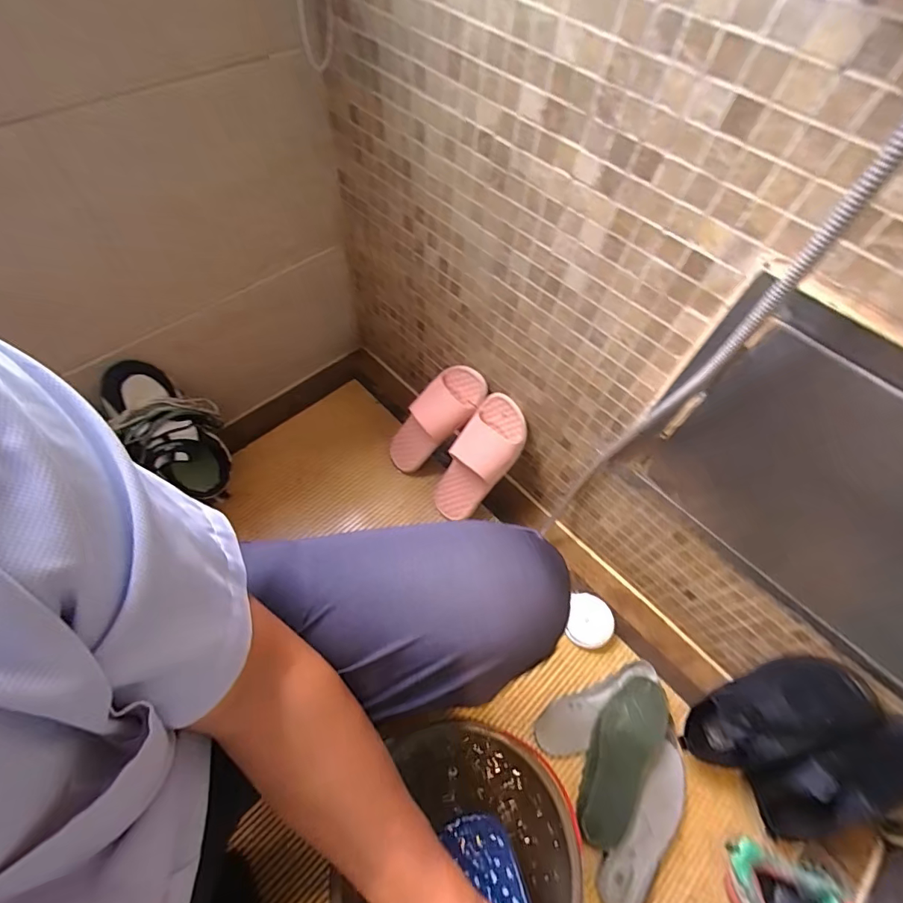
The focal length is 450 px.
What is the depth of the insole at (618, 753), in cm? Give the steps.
Opposite edges: (654, 680), (585, 842)
True span across the view ≈ 27.2 cm
Span in the image = √((654 - 585)² + (842 - 680)²) = 176 px
Depth = focal length · true span / span in the image = 450 · 27.2 / 176 = 69.5 cm
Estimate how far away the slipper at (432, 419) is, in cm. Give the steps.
Opposite edges: (391, 460), (478, 372)
True span across the view ≈ 24.0 cm
Span in the image = √((478 - 391)² + (460 - 372)²) = 124 px
Depth = focal length · true span / span in the image = 450 · 24.0 / 124 = 87.1 cm
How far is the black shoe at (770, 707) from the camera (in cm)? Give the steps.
Opposite edges: (689, 752), (857, 676)
True span across the view ≈ 26.0 cm
Span in the image = √((857 - 689)² + (752 - 676)²) = 184 px
Depth = focal length · true span / span in the image = 450 · 26.0 / 184 = 63.6 cm
